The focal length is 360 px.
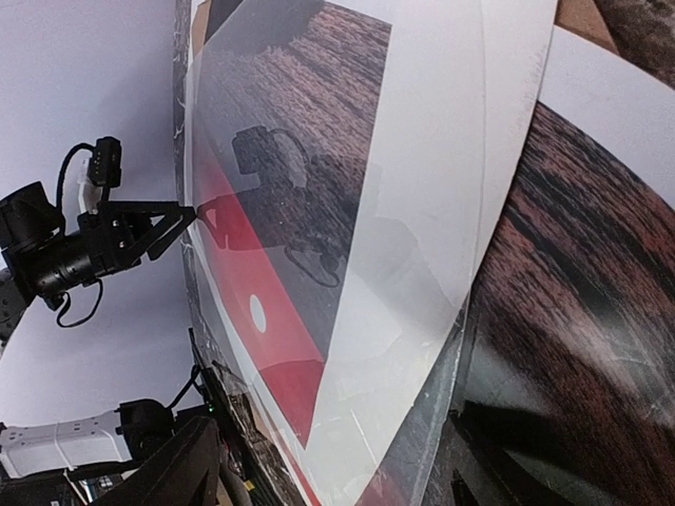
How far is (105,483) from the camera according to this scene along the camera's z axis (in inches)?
28.51

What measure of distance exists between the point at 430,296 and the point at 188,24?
1.370 feet

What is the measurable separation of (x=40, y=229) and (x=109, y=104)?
0.881 ft

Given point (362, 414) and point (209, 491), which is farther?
point (362, 414)

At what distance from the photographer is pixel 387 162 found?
104 millimetres

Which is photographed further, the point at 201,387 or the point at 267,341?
the point at 201,387

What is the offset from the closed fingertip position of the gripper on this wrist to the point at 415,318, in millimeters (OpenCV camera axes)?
(25, -33, 10)

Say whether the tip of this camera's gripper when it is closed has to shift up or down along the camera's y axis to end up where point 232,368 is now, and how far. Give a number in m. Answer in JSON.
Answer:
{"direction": "down", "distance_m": 0.066}

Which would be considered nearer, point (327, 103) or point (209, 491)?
point (209, 491)

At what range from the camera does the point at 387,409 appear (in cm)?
12.2

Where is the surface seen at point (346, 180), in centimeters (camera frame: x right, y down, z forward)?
(0.6, -2.5, 12.3)

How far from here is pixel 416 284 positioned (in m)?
0.101

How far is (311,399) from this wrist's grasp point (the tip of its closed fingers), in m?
0.091

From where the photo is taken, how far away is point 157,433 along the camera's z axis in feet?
1.315

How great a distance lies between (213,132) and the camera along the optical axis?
0.266m

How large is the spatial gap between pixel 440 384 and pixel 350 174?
0.240 ft

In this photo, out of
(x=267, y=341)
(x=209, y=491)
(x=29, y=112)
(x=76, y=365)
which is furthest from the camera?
(x=76, y=365)

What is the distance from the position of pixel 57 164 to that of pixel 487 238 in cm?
60.3

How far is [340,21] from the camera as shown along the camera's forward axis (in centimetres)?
10.9

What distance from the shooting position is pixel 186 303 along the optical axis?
2.039ft

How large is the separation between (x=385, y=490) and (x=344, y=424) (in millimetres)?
37

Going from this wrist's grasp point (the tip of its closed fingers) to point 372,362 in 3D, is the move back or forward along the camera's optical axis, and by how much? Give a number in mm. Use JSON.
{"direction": "forward", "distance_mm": 32}

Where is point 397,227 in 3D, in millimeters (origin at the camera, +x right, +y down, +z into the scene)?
(20, -8, 104)

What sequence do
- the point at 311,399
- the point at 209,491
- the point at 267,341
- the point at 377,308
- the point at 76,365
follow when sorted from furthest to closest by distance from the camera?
1. the point at 76,365
2. the point at 267,341
3. the point at 311,399
4. the point at 377,308
5. the point at 209,491

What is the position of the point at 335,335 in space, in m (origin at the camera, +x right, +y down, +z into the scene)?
(0.003, 0.034, 0.146)

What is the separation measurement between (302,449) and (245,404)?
154mm

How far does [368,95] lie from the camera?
0.105 meters
